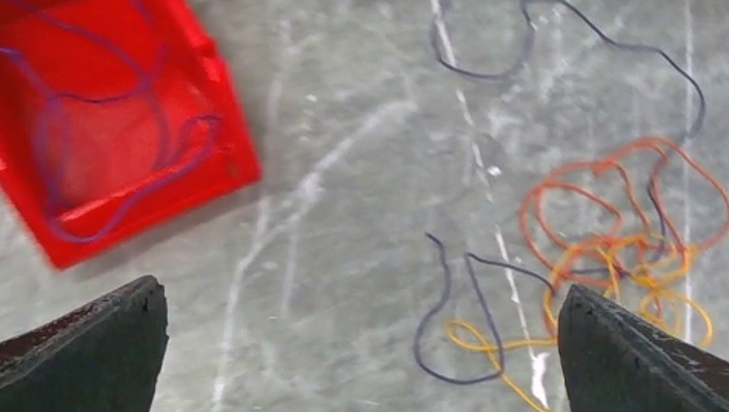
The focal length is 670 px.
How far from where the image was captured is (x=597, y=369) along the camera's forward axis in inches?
4.70

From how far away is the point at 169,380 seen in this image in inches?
14.35

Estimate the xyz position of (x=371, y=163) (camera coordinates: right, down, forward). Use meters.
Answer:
(0.005, -0.027, 0.424)

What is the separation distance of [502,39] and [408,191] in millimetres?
139

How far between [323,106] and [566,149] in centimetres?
16.7

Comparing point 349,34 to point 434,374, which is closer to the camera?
point 434,374

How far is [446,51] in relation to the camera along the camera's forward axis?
18.13 inches

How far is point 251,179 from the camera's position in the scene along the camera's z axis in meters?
0.379

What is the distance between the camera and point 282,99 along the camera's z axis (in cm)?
42.9

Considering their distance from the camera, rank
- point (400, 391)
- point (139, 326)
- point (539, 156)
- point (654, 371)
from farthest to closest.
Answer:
point (539, 156), point (400, 391), point (139, 326), point (654, 371)

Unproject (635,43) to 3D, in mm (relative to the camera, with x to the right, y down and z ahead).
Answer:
(203, -121, 488)

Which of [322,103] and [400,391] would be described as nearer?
[400,391]

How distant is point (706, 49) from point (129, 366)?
1.652 ft

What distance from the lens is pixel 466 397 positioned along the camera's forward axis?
1.263 feet

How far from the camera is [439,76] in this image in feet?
1.486

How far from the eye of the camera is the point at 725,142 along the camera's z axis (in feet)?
1.548

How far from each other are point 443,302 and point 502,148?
114 mm

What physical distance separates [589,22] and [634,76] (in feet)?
0.170

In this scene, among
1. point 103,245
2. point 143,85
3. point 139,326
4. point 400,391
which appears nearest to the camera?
point 139,326

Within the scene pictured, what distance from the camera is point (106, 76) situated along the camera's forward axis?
1.359ft

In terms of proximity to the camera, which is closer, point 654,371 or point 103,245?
point 654,371

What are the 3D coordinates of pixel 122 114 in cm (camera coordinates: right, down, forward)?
(-14.6, -5.5, 40.8)

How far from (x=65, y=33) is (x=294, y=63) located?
14.2 cm
